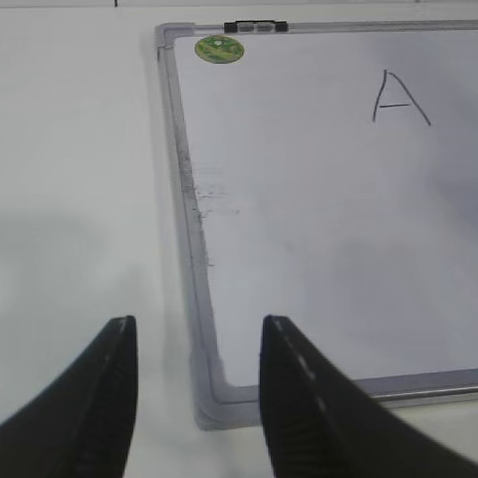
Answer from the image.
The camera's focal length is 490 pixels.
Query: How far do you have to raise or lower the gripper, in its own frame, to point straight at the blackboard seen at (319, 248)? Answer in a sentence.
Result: The TCP, moving up or down in the gripper frame to center on the blackboard seen at (319, 248), needs to go 8.2 cm down.
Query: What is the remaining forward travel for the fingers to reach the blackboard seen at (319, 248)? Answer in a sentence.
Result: Projected onto the approach axis, the distance from the fingertips to the blackboard seen at (319, 248) comes to 24.6 cm.
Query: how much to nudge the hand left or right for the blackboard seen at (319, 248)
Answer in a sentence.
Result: The lateral shift required before the jaws line up with the blackboard seen at (319, 248) is 9.6 cm to the right.
